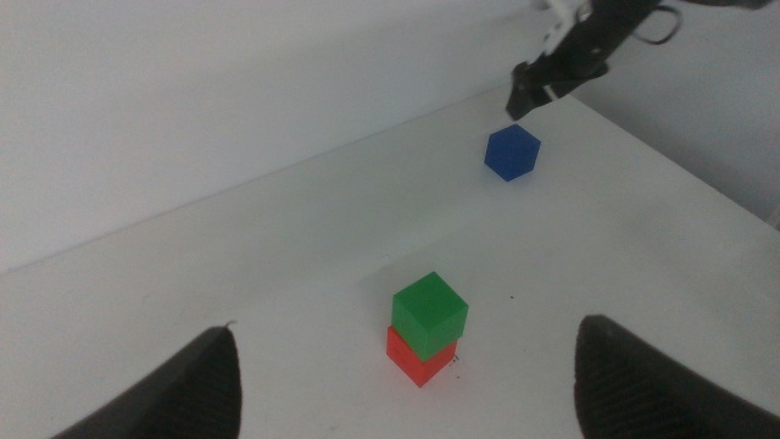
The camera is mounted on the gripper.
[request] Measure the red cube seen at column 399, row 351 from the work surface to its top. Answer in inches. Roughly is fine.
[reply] 2 inches
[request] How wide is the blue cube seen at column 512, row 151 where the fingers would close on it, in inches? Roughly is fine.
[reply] 3 inches
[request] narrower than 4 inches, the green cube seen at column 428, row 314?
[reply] Yep
